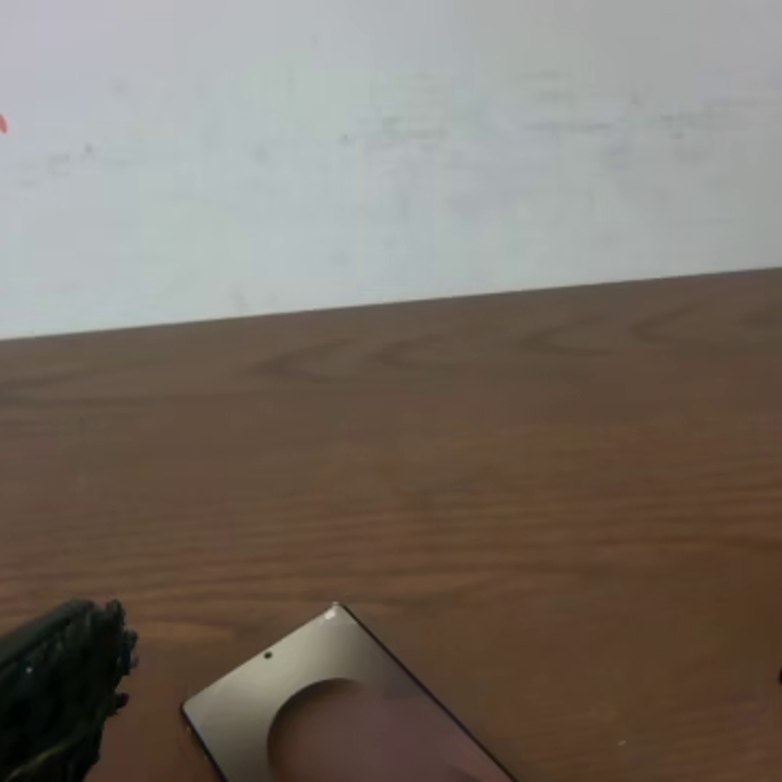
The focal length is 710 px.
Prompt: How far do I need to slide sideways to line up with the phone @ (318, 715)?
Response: 0.052 m left.

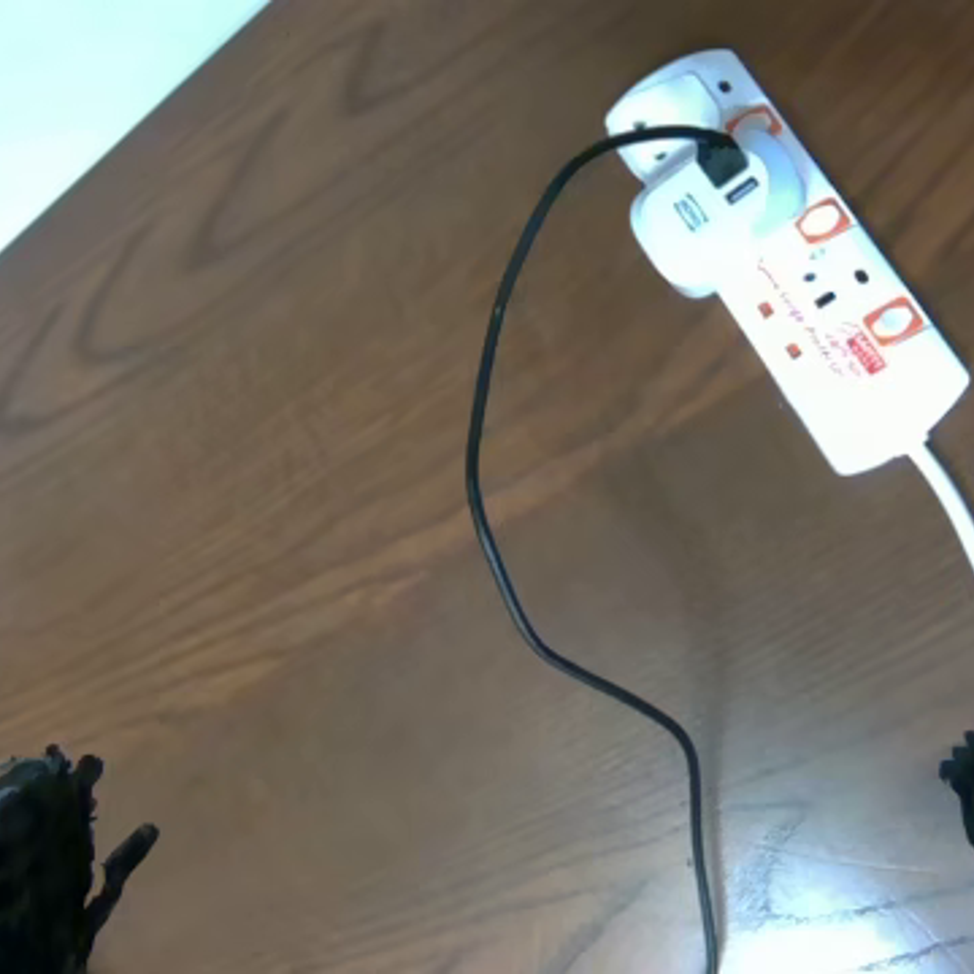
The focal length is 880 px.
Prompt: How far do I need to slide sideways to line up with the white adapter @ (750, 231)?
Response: 0.103 m right.

